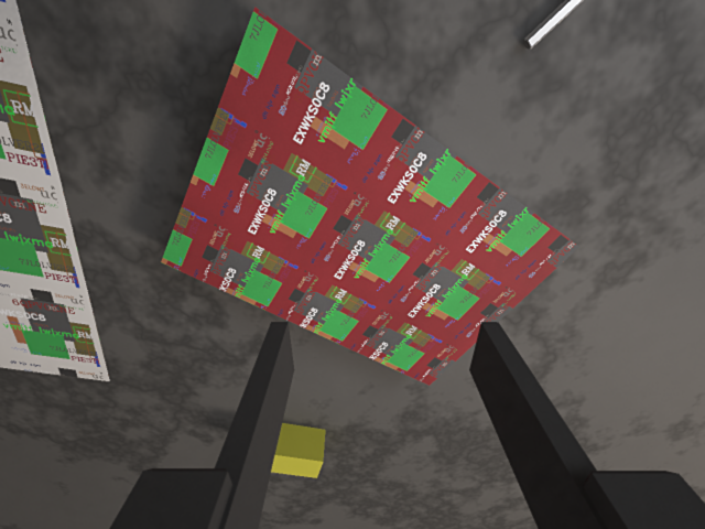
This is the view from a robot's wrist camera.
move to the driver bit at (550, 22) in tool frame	3.4 inches to the right, then 4.4 inches up, then 4.2 inches forward
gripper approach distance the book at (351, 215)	3.5 inches
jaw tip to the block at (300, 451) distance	9.5 inches
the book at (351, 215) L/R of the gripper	left
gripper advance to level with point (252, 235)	3.5 inches
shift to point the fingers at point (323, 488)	1.9 inches to the left, then 13.4 inches down
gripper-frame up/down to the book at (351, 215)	0.7 inches up
